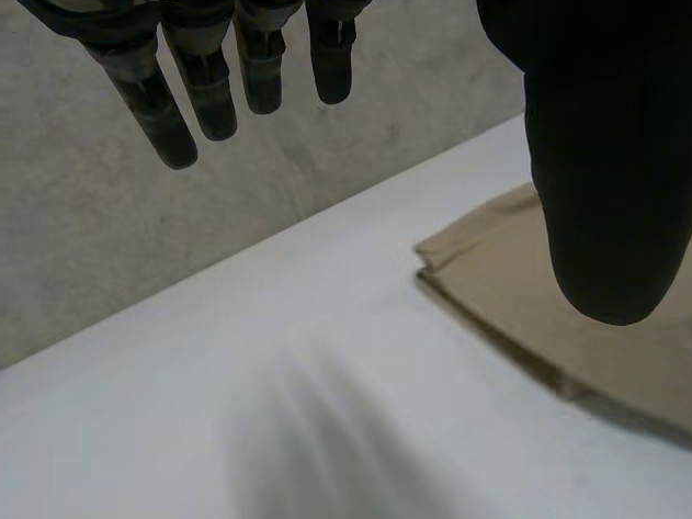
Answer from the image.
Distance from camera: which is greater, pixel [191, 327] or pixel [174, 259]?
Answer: pixel [174, 259]
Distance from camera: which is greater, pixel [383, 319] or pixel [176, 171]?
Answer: pixel [176, 171]
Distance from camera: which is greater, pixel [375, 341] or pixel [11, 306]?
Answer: pixel [11, 306]
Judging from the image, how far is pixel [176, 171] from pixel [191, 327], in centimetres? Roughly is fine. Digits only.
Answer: 27
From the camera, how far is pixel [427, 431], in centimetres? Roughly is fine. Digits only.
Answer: 26
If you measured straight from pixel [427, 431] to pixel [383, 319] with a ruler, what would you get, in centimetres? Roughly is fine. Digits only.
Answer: 13
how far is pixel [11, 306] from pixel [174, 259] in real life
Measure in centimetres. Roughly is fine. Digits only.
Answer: 23
